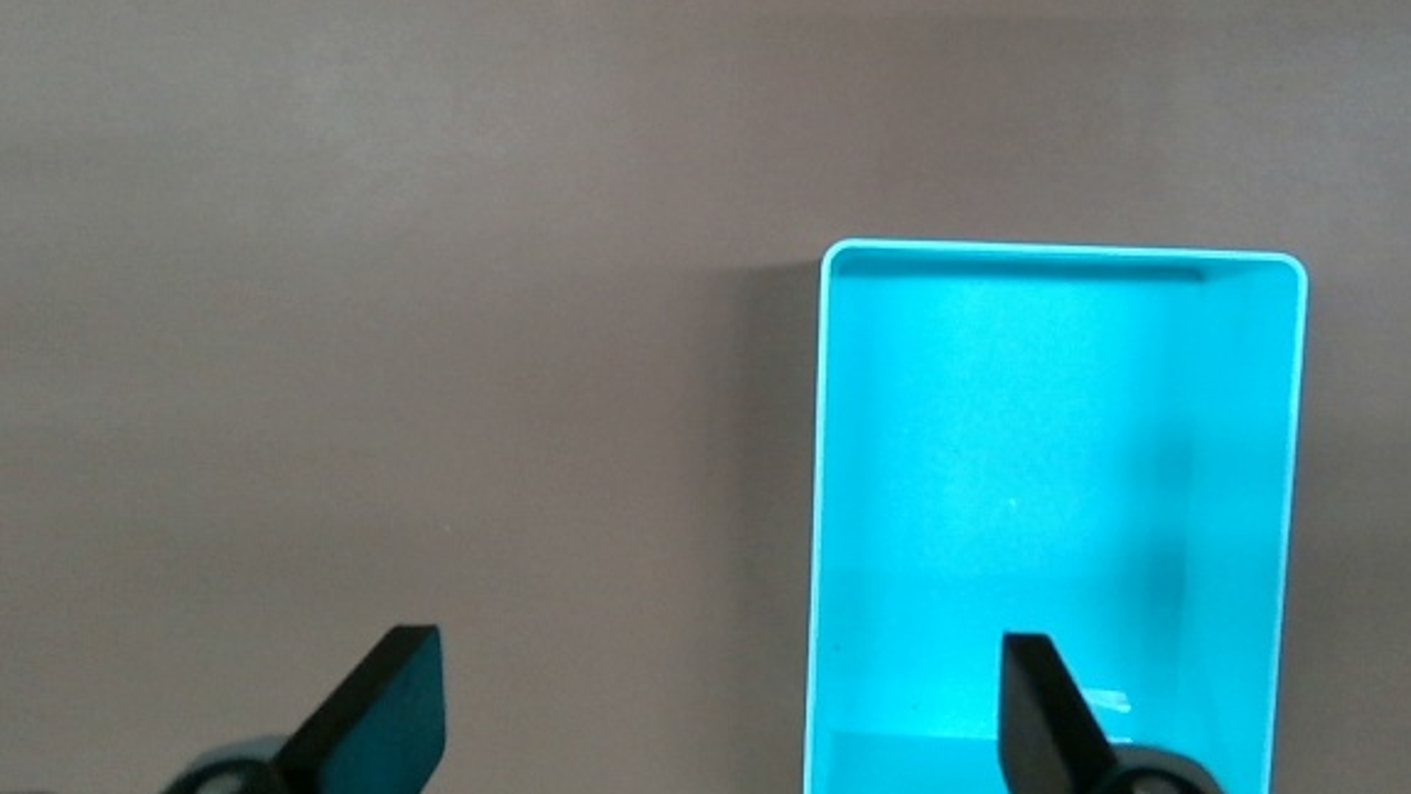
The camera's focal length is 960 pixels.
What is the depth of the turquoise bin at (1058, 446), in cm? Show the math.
Actual span ≈ 26.3 cm
Edge pixels: (814, 542), (1286, 559)
Span in pixels = √((1286 − 814)² + (559 − 542)²) = 472 px
Depth = focal length × actual span / span in pixels = 960 × 26.3 / 472 = 53.5 cm
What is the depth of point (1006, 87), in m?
0.566
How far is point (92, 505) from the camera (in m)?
0.596
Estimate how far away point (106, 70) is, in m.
0.579
